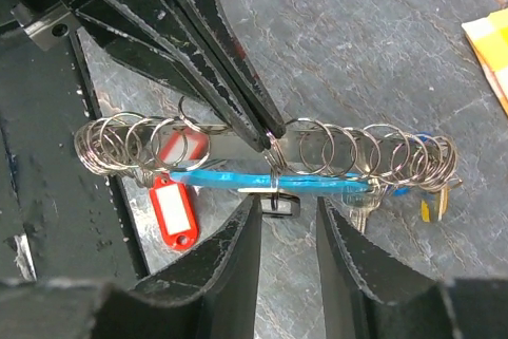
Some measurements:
Input: Estimate how much forward motion is left before the fingertips come level with the red-tagged key. Report lengths in meters. Leave out the unit.
Output: 0.059
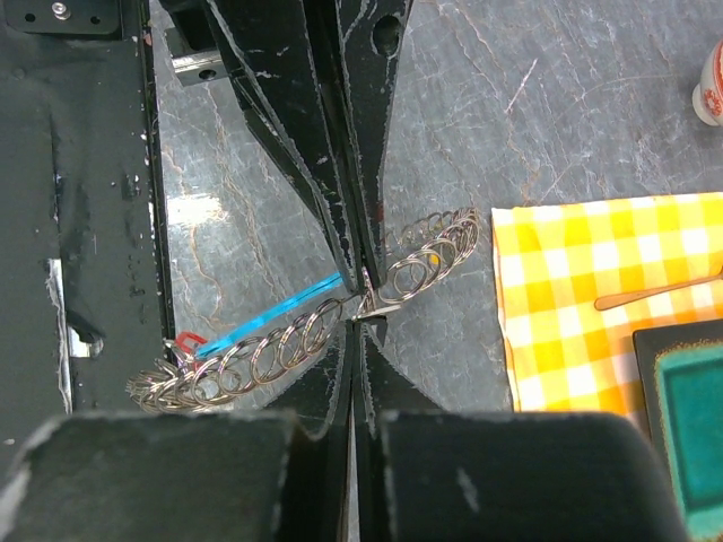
Input: Estimate how much forward motion is left before the fingertips come level with the red tag at [186, 339]. Report lengths in meters. Leave out the unit.
Output: 0.085
